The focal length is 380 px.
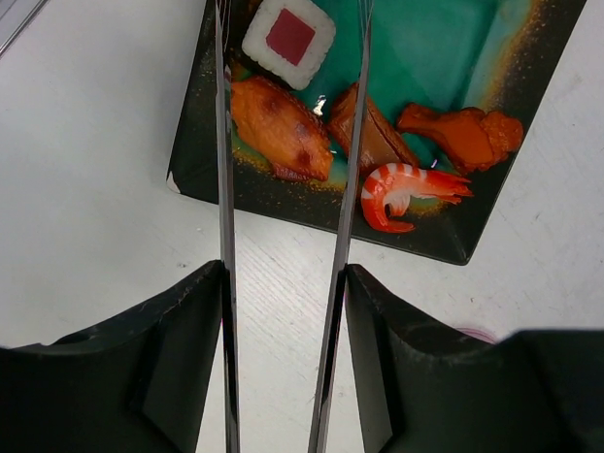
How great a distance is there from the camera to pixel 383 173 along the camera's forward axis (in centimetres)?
22.7

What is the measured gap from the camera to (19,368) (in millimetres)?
43

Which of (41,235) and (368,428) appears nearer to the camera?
(368,428)

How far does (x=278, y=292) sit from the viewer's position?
0.280 meters

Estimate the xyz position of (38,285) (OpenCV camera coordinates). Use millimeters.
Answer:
(-178, 40, 253)

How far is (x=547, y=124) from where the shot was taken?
10.71 inches

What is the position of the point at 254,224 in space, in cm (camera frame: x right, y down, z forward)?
(-3.2, -0.1, 26.2)

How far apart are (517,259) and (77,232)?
0.324m

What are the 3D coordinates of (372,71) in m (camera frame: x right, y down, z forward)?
(0.042, -0.094, 0.230)

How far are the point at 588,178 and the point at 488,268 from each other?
100 millimetres

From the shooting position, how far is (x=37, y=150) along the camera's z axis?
22.9 cm

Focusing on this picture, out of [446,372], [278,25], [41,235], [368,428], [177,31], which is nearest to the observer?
[446,372]

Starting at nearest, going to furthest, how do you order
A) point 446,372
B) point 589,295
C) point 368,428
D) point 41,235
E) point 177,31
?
point 446,372 < point 368,428 < point 177,31 < point 41,235 < point 589,295

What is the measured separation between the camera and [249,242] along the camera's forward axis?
10.46 inches

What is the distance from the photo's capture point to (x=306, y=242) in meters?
0.272

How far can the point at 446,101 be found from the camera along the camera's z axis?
0.242 meters

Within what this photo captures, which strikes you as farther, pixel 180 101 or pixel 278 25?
pixel 180 101

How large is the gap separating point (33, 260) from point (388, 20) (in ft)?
0.891

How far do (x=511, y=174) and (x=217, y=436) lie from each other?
0.310 m

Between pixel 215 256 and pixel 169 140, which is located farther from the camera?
pixel 215 256

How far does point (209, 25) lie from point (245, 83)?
0.114ft

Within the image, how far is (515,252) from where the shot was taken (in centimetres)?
30.0

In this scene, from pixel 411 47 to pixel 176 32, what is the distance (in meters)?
0.140
